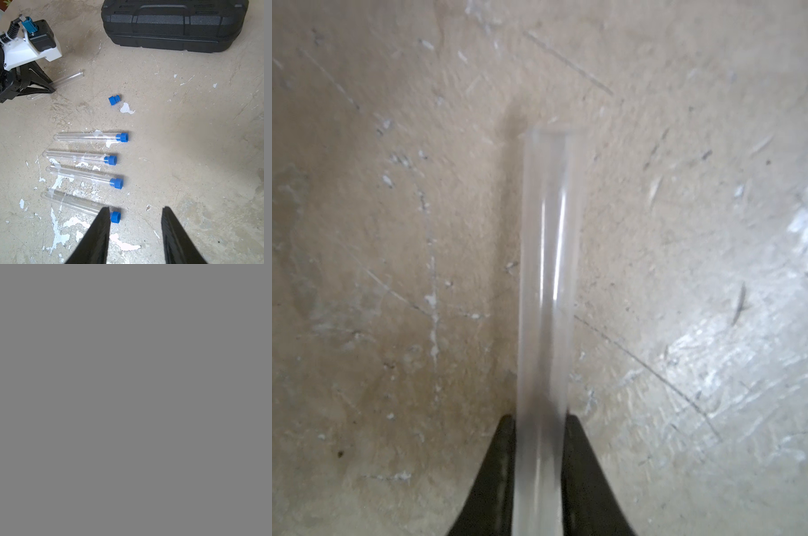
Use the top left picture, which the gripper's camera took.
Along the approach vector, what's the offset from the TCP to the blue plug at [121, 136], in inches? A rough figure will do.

7 in

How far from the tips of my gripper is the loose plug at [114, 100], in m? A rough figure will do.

0.23 m

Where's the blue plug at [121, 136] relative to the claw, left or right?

left

